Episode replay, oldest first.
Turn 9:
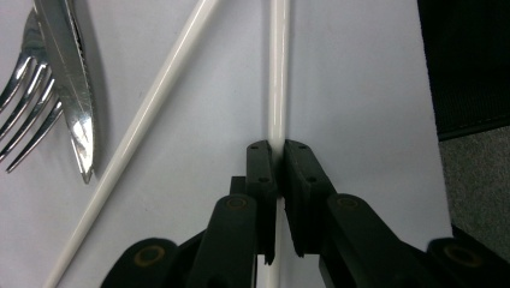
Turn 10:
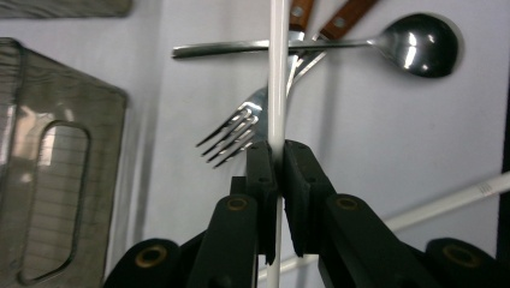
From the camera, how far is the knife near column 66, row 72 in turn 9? 9.8 cm.
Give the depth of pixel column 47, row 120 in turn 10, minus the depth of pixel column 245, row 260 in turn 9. 8.1 cm.
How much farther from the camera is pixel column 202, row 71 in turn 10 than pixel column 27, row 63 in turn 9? 8.2 cm.
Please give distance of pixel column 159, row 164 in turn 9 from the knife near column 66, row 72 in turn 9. 4.9 cm.
